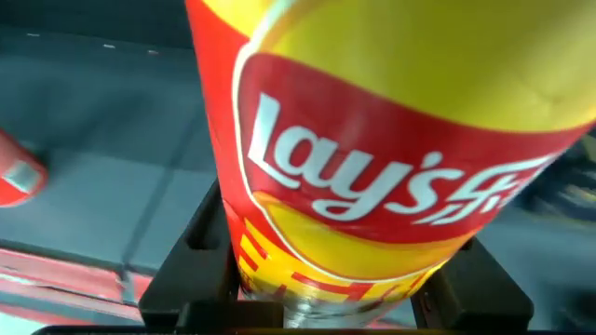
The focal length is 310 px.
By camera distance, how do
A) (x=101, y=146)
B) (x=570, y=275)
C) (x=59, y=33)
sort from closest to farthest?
(x=570, y=275)
(x=101, y=146)
(x=59, y=33)

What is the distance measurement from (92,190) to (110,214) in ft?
0.151

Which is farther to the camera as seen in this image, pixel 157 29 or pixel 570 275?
pixel 157 29

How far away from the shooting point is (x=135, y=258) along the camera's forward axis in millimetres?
330

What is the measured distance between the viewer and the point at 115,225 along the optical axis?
1.150 ft

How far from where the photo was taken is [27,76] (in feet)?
1.567

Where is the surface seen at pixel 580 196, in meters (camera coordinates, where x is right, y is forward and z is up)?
(0.321, 0.340, -0.030)

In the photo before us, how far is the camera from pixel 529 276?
0.332m

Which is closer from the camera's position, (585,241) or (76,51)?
(585,241)

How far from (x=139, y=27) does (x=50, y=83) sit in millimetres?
167

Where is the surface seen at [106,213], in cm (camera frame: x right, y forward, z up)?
(-22.2, 35.8, -5.1)

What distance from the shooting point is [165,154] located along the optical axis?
414 mm

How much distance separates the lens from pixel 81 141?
415mm

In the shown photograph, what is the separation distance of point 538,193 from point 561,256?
7.6 centimetres

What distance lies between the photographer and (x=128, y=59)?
1.653 ft

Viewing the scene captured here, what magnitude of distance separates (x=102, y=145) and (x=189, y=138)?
11.5 centimetres

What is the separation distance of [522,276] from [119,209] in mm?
464

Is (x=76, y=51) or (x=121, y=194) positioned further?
(x=76, y=51)

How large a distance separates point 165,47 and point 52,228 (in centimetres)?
29.3

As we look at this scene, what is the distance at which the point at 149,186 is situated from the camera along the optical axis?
38.4 cm

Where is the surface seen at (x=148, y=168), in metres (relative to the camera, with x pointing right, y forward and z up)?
(-0.192, 0.399, 0.001)

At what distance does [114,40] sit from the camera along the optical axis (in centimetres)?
49.1

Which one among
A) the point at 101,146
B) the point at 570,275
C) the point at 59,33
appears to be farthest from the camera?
the point at 59,33
